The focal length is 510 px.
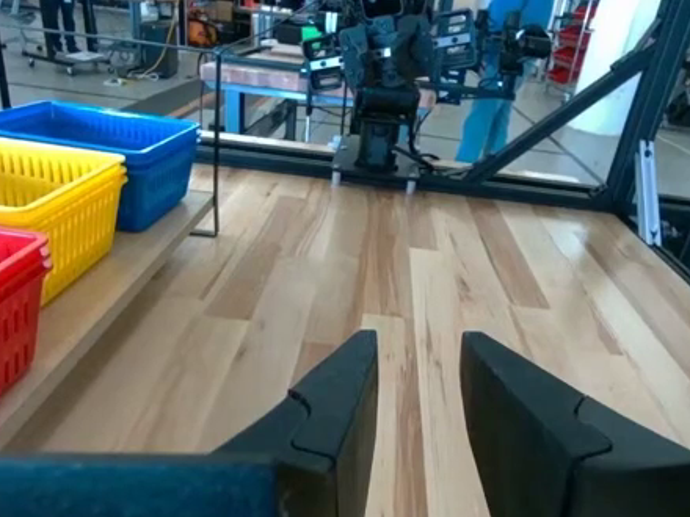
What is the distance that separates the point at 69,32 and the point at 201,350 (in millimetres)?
4536

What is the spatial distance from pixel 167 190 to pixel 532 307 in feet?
1.118

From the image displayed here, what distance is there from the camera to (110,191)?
1.168ft

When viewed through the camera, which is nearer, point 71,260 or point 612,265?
point 71,260

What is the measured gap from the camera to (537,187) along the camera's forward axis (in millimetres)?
752

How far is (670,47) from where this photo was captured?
621 mm

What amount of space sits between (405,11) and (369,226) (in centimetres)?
23.9

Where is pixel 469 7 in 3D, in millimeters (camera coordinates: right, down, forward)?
(139, -280, 558)

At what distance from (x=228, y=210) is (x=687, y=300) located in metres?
0.511

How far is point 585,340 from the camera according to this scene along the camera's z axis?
41.7 cm

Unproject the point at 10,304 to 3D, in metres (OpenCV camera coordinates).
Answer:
(-0.147, 0.021, 0.234)

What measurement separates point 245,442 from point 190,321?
1.154 feet

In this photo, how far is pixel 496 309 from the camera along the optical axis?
0.452 meters

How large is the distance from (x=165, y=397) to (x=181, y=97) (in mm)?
4504

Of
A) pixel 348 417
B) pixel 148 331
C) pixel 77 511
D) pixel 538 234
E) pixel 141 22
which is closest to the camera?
pixel 77 511

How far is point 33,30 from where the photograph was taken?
4.030 m

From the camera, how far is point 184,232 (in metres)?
0.448

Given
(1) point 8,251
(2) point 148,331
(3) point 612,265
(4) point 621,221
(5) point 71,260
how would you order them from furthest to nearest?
(4) point 621,221, (3) point 612,265, (2) point 148,331, (5) point 71,260, (1) point 8,251

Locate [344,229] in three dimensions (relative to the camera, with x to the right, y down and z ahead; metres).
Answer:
(0.000, -0.033, 0.582)

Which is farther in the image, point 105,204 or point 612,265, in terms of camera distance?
point 612,265

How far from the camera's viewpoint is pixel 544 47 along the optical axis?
1.718ft

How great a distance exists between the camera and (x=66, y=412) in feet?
1.000

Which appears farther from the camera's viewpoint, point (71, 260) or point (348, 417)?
point (71, 260)
